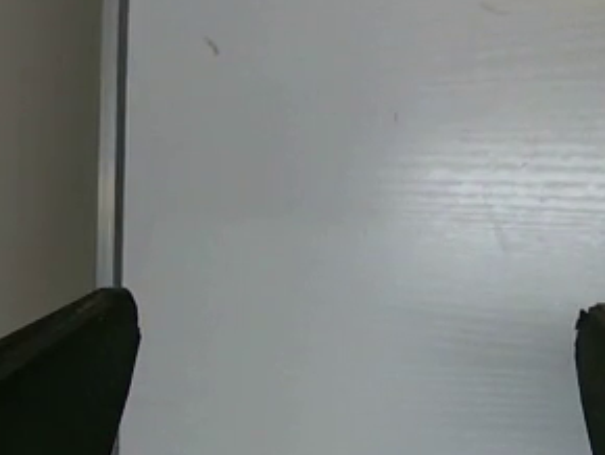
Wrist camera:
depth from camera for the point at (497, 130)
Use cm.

About 30.4 cm

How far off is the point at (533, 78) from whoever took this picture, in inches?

About 11.7 in

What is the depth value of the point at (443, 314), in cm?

About 31.3 cm

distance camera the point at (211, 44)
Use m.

About 0.367 m

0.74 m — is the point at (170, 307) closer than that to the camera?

Yes

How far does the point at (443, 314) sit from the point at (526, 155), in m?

About 0.068 m

